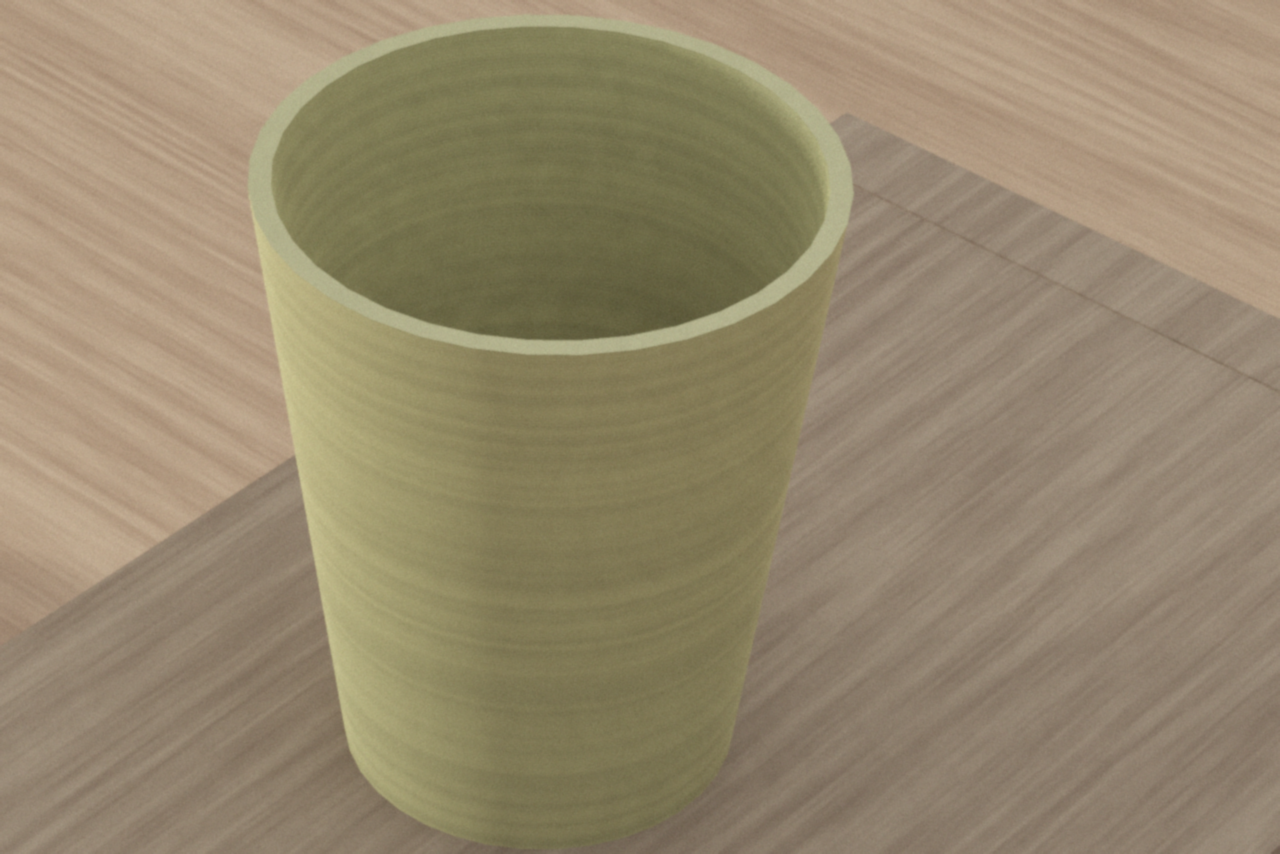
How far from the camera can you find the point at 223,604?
68.2cm

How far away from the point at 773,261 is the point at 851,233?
13.2 centimetres

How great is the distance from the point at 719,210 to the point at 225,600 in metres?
0.10

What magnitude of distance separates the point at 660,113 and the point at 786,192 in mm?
24

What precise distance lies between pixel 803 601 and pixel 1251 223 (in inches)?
40.40

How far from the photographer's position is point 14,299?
162.8cm

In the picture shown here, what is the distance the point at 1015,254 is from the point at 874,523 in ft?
0.25

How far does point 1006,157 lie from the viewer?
171.8 cm

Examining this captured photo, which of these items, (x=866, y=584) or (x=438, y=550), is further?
(x=866, y=584)

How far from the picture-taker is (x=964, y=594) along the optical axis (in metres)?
0.69

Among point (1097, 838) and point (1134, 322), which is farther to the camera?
point (1134, 322)

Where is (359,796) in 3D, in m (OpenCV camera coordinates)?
(-0.039, 0.052, 0.650)

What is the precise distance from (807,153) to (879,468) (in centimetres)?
10.4

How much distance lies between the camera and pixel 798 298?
0.59 metres

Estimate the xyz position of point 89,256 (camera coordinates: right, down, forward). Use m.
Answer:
(-0.195, -0.060, 1.650)

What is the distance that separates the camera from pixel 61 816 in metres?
0.64

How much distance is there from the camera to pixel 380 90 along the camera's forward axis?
2.072 ft

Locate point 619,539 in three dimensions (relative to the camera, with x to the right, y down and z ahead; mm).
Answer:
(-3, 15, 601)

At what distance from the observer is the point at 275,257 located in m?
0.59

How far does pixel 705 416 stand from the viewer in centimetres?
59.2

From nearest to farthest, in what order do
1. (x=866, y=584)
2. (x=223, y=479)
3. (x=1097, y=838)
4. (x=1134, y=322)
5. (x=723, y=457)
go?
1. (x=723, y=457)
2. (x=1097, y=838)
3. (x=866, y=584)
4. (x=1134, y=322)
5. (x=223, y=479)

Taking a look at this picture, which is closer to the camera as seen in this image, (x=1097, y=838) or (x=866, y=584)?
(x=1097, y=838)

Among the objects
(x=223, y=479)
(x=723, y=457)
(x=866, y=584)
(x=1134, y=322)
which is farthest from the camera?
(x=223, y=479)
